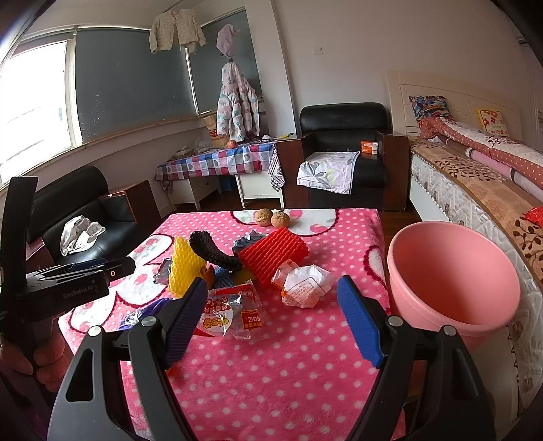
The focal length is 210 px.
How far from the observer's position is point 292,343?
0.195 metres

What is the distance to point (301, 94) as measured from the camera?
5.764 feet

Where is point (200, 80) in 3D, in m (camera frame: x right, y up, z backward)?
(-0.897, 1.768, -2.032)

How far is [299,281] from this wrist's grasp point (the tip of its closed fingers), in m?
0.109

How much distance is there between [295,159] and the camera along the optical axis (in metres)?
1.395

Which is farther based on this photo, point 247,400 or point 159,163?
point 159,163

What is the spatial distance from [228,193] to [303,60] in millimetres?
1643

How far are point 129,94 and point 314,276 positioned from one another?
2230 mm

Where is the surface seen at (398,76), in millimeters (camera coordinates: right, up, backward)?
(1119, 1307, -1244)

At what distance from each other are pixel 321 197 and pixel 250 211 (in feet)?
3.458

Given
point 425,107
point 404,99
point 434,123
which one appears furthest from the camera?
point 404,99

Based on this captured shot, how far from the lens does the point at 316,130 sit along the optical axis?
1714 mm

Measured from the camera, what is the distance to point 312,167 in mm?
1366

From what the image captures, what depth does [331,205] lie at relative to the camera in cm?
144.3

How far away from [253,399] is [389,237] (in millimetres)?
1182

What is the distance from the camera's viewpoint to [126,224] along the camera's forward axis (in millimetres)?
998

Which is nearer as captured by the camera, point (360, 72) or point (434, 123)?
point (434, 123)

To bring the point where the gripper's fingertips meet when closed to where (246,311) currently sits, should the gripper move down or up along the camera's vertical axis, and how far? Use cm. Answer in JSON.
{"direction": "down", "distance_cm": 5.8}

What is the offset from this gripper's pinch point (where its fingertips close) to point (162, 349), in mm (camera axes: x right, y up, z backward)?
(-43, -11, 69)

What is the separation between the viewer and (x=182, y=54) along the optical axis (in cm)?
182.6

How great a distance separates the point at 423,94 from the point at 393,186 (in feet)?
3.349

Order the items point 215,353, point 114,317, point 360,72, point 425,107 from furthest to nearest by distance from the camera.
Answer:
point 360,72 > point 425,107 > point 114,317 > point 215,353

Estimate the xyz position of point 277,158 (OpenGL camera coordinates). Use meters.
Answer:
(0.033, 0.460, -1.438)

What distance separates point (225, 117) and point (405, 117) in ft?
5.202

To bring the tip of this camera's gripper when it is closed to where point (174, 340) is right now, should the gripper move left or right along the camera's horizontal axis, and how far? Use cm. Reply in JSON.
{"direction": "left", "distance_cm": 4.0}

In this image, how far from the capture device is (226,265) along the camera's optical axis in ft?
0.827

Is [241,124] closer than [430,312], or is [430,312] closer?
[430,312]
